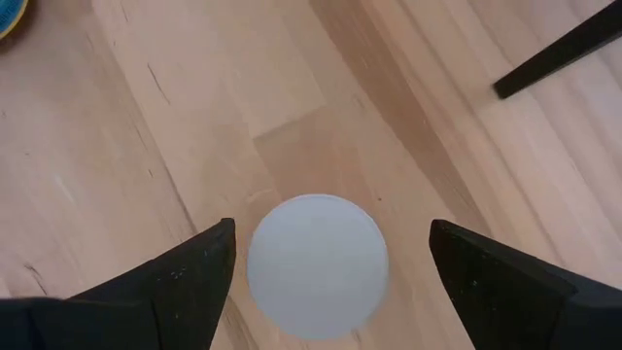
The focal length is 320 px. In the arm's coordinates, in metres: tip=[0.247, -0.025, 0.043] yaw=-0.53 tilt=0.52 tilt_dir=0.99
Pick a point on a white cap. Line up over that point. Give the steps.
White cap: pixel (318, 264)
Spot straight below the gripper: (339, 229)
Offset right in the picture ~ -0.007 m
Offset up in the picture ~ -0.011 m
Picture right, in the arm's axes = (cos(yaw), sin(yaw)) = (cos(-0.53), sin(-0.53)) = (0.863, -0.506)
Picture up, in the arm's axes = (-sin(yaw), cos(yaw)) = (0.506, 0.863)
Move = offset right * picture right + offset up * picture up = -0.007 * (0.863, -0.506) + (-0.011) * (0.506, 0.863) = (-0.012, -0.006) m
Target = tip + move = (0.247, -0.025) + (-0.012, -0.006) = (0.235, -0.031) m
Distance to move = sqrt((-0.012)**2 + (-0.006)**2) = 0.013 m
Lined up before the move (within 0.02 m)? 0.013 < 0.02, so yes
